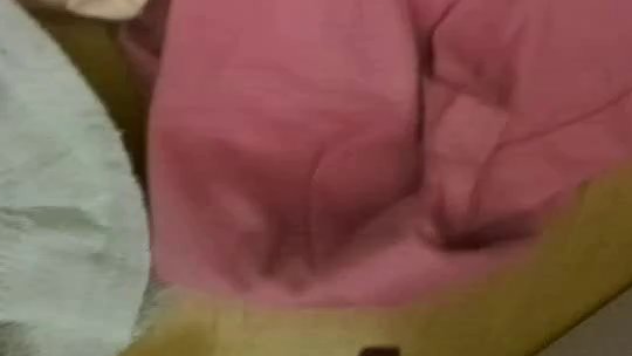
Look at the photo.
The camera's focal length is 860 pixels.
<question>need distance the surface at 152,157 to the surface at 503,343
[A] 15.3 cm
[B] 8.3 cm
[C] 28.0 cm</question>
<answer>A</answer>
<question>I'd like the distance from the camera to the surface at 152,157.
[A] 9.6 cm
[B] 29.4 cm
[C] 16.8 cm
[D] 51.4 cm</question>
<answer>B</answer>
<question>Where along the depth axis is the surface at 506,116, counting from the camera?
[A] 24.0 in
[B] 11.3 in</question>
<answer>B</answer>
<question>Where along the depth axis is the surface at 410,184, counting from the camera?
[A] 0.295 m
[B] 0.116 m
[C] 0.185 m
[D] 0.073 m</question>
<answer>A</answer>
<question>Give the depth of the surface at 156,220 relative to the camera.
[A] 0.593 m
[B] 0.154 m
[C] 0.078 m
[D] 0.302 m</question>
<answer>D</answer>
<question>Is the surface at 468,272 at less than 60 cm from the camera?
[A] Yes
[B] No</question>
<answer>A</answer>
